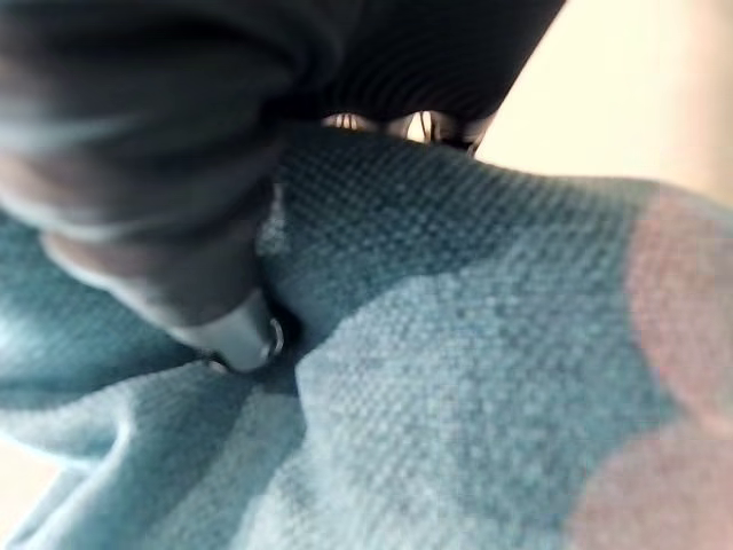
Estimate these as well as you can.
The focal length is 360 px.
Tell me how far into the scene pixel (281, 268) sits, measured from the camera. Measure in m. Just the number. 0.079
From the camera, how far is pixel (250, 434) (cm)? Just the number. 9.1
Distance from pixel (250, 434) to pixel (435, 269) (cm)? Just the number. 6.1
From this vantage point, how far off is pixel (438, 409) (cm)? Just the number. 6.6
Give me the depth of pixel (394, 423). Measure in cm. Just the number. 7.0
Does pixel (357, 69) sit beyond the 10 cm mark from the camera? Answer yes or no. No
